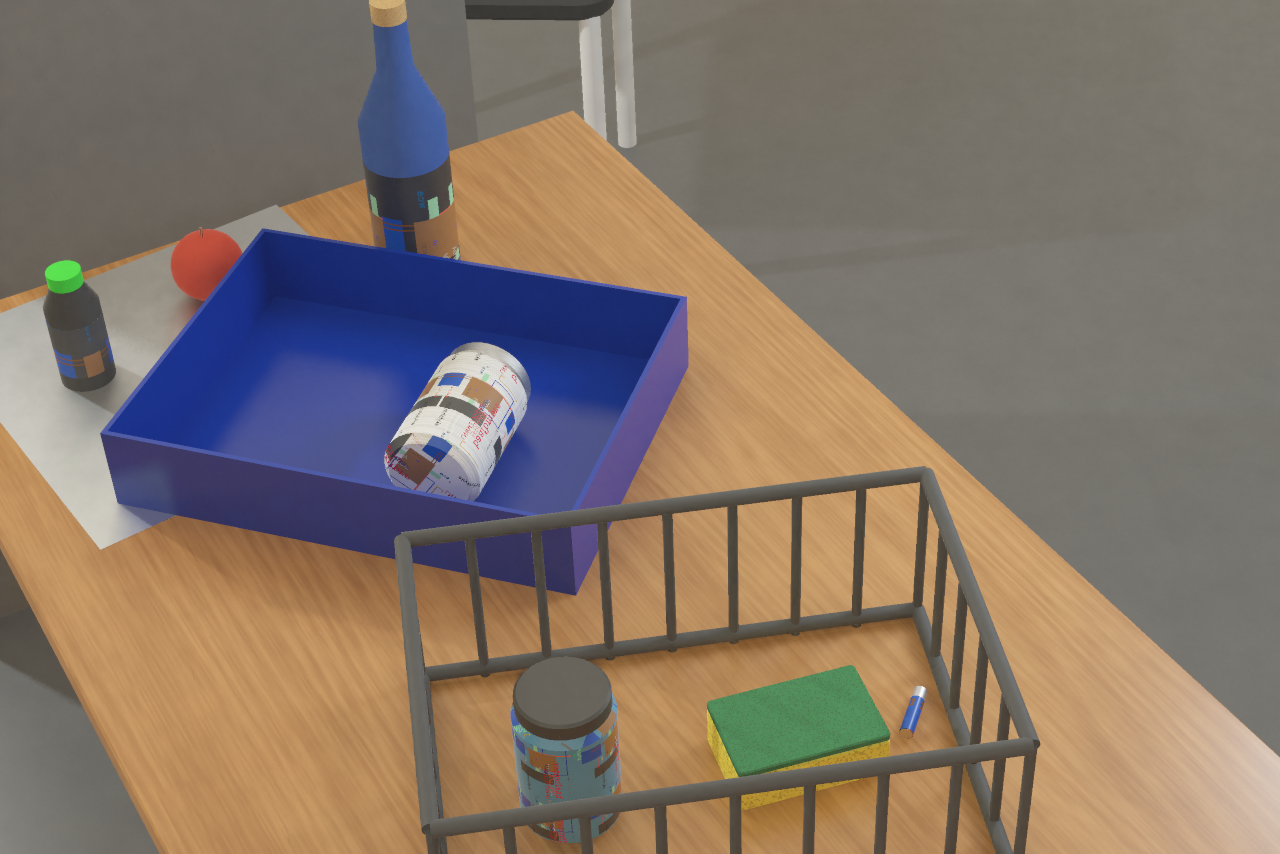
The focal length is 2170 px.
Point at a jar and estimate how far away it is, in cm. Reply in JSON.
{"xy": [460, 423], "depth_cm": 172.6}
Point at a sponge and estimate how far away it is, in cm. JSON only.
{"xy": [796, 729], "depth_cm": 151.7}
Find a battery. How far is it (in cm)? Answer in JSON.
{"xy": [913, 712], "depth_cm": 156.6}
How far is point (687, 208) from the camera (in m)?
3.191
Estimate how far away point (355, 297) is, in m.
1.971
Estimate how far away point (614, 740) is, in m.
1.458
